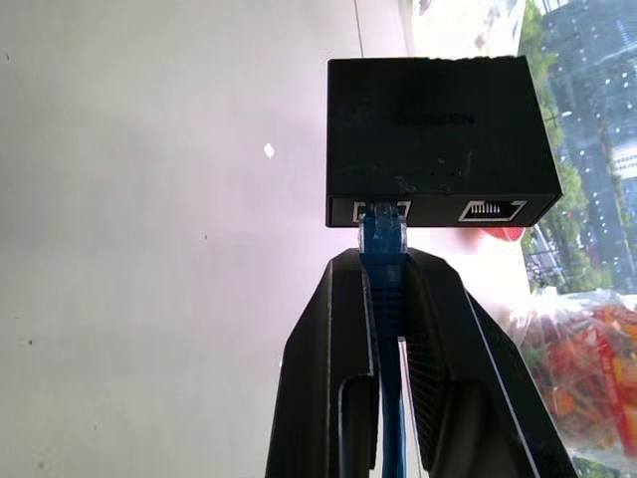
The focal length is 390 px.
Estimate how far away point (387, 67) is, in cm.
10.5
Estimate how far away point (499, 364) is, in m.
0.062
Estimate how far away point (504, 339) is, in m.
0.066
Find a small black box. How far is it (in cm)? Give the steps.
Position in the image: (441, 138)
Edge pixels: (327, 141), (547, 141)
Span in the image = 547 − 327 = 220 px
Actual span ≈ 5.3 cm
Distance = focal length × actual span ÷ span in the image = 390 × 5.3 ÷ 220 = 9.4 cm
